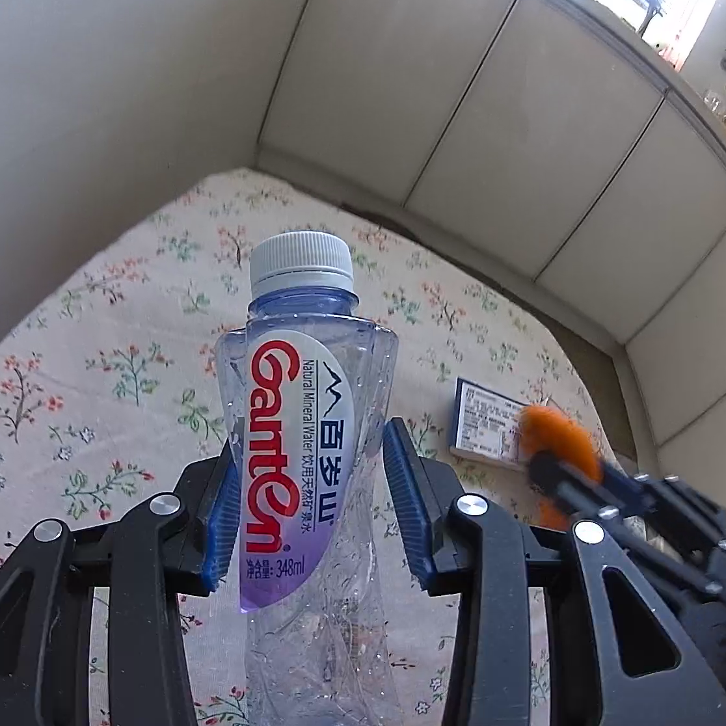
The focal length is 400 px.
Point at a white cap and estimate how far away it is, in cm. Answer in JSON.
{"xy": [290, 259], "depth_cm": 10.6}
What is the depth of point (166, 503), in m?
0.075
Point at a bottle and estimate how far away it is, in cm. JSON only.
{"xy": [305, 377], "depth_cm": 9.1}
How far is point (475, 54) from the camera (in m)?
0.636
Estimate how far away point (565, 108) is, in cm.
64.3
